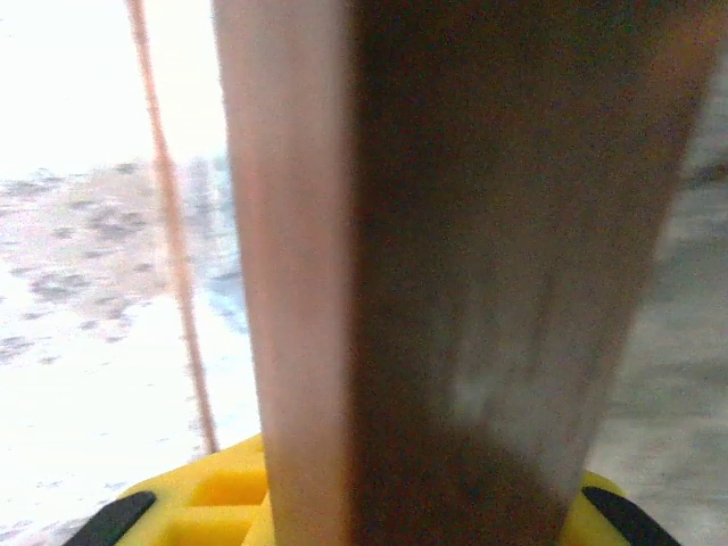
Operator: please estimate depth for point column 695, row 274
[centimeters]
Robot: 7.4
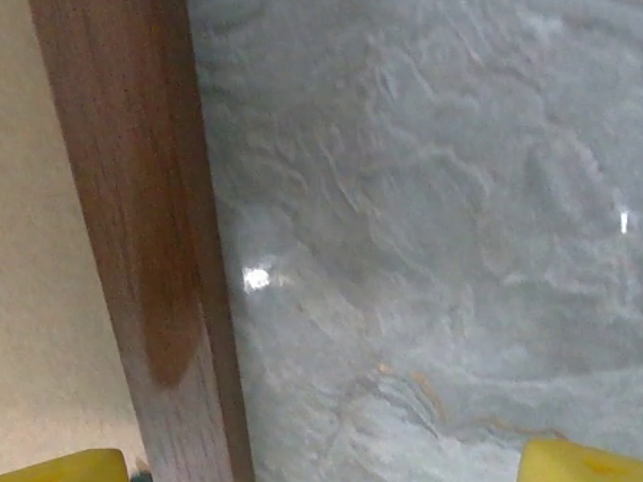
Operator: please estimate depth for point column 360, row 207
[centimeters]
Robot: 9.2
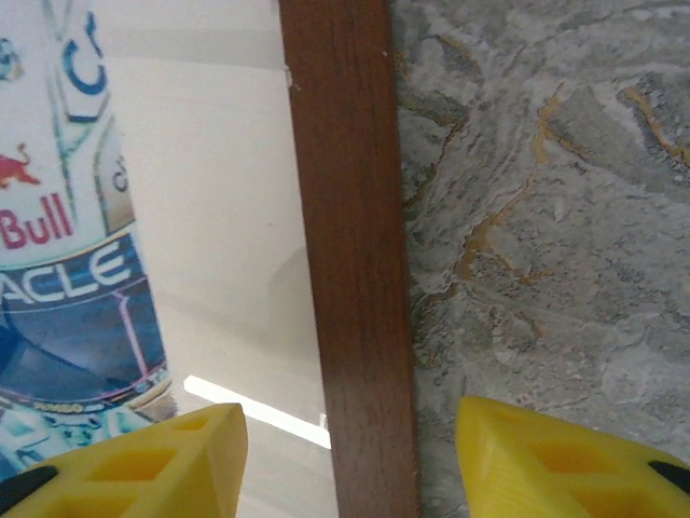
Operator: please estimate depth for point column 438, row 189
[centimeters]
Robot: 10.1
